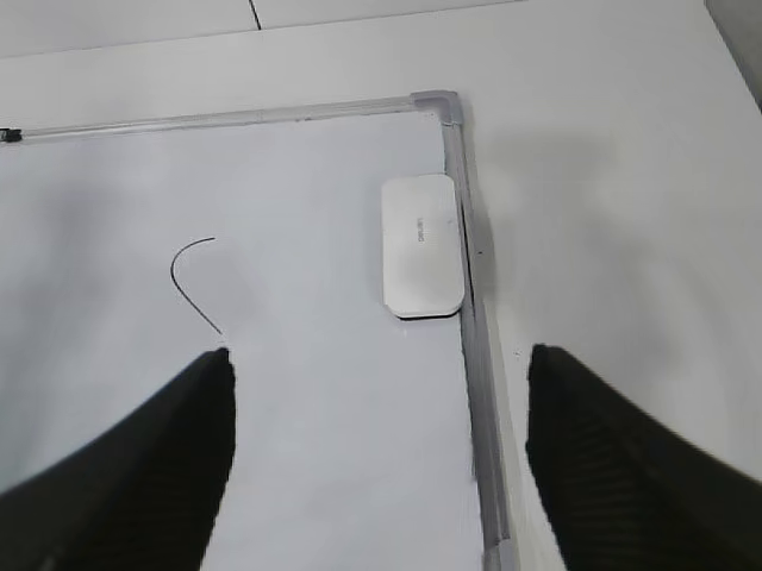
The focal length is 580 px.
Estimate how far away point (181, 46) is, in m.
0.662
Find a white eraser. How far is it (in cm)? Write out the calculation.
Position in the image: (424, 286)
Edges: (383, 248), (461, 245)
Apparent size = √((461 − 383)² + (248 − 245)²) = 78 px
Real size ≈ 6.1 cm
Distance = focal length × real size ÷ apparent size = 580 × 6.1 ÷ 78 = 45.4 cm
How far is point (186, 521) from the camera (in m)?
0.094
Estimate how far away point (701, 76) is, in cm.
56.3
